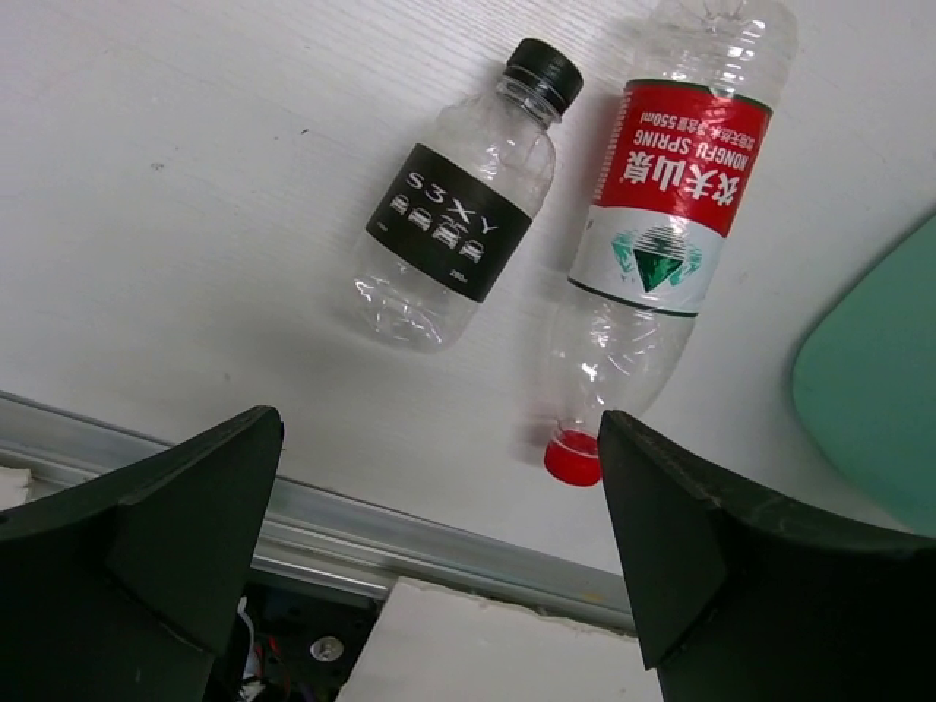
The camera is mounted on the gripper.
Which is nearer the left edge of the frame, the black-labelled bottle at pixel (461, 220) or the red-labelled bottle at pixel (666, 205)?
the black-labelled bottle
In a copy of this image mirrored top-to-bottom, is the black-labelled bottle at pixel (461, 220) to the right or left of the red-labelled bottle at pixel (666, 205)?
left
